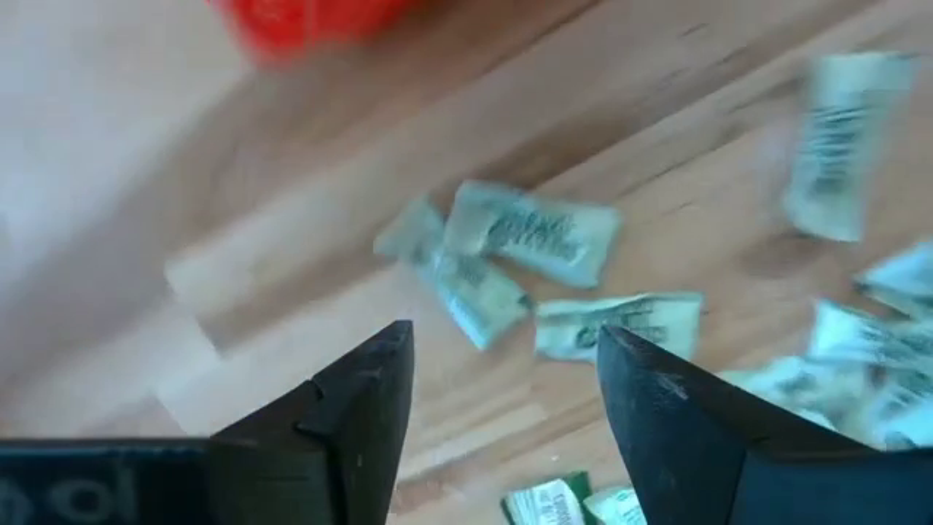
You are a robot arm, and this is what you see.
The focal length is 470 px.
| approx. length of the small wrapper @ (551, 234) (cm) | 6 |
